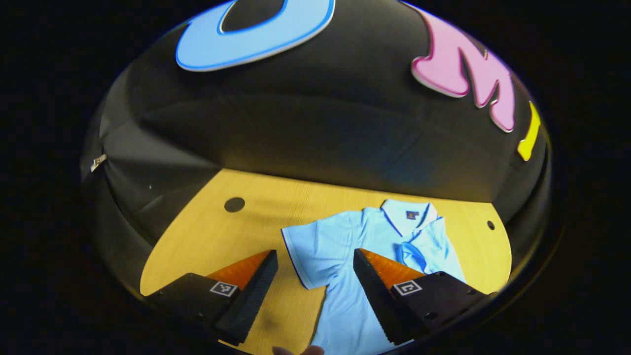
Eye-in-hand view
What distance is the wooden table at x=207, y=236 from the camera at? ~0.263 meters.
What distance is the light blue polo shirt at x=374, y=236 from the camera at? ~0.307 meters.
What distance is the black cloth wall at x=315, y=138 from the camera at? ~0.280 meters.
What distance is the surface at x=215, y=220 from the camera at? ~0.303 meters.
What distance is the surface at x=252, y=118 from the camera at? ~0.249 meters.
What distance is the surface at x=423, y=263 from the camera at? ~0.223 meters.
